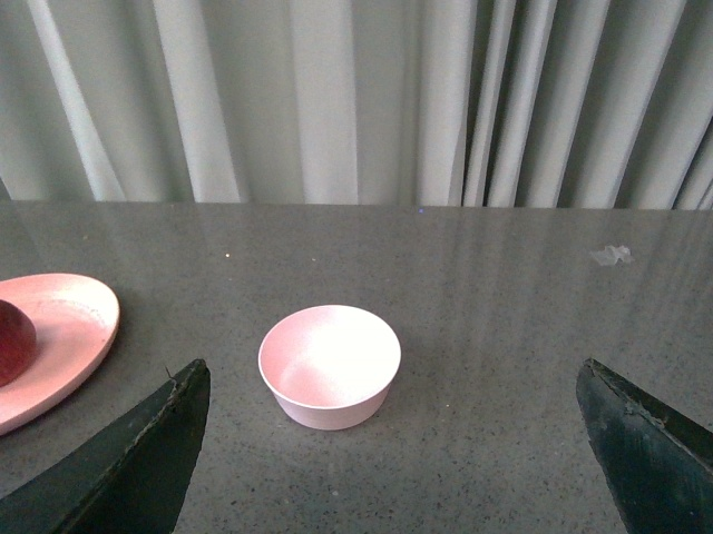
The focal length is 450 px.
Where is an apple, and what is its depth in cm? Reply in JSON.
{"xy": [13, 339], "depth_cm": 39.7}
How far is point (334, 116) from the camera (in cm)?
65.4
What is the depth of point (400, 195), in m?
0.730
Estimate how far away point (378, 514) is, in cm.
30.9
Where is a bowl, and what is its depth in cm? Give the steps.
Pixel: (330, 365)
Edges: (300, 311), (369, 418)
Apparent size = √((369 − 300)² + (418 − 311)²) = 127 px
True size ≈ 12.1 cm
Distance = focal length × true size ÷ apparent size = 450 × 12.1 ÷ 127 = 42.9 cm
